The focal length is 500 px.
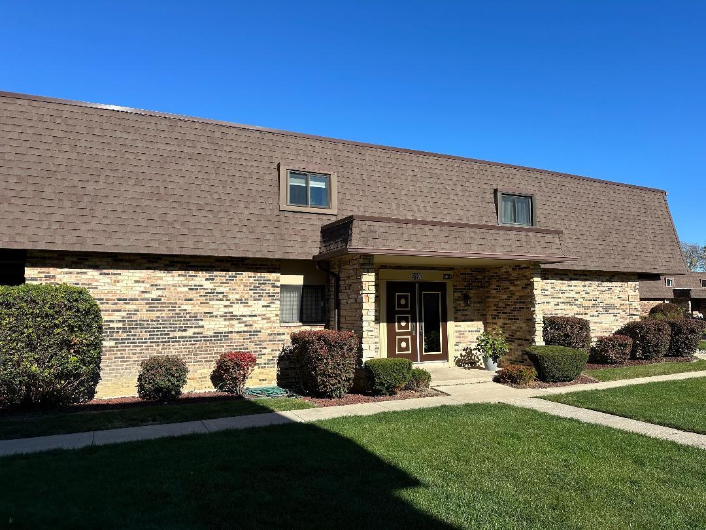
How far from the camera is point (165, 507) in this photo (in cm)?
464

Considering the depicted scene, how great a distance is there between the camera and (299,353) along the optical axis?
10.8m

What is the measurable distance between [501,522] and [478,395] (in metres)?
6.32

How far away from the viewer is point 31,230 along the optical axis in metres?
9.70

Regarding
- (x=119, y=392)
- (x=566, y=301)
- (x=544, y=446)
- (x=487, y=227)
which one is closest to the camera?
(x=544, y=446)

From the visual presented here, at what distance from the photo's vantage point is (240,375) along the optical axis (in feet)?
34.7

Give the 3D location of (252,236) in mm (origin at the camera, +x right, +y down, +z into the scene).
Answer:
(-2334, -657, 11484)

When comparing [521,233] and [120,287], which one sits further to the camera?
[521,233]

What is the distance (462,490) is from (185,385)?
24.1 feet

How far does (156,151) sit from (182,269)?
284 centimetres

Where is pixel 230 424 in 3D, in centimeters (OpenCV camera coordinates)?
(-198, 257, 802)

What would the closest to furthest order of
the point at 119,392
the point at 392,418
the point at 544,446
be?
the point at 544,446
the point at 392,418
the point at 119,392

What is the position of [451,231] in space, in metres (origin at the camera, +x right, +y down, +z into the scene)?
(2.29, -0.77, 11.55)

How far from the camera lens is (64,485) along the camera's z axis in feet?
16.9

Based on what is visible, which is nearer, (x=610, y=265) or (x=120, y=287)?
(x=120, y=287)

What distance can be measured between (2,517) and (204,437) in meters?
2.96

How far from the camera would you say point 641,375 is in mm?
12883

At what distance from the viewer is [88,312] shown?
931 centimetres

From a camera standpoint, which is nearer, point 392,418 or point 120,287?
point 392,418

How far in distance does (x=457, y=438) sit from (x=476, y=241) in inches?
231

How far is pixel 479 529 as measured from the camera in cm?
428

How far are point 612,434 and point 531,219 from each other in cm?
902

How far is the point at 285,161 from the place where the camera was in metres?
12.6
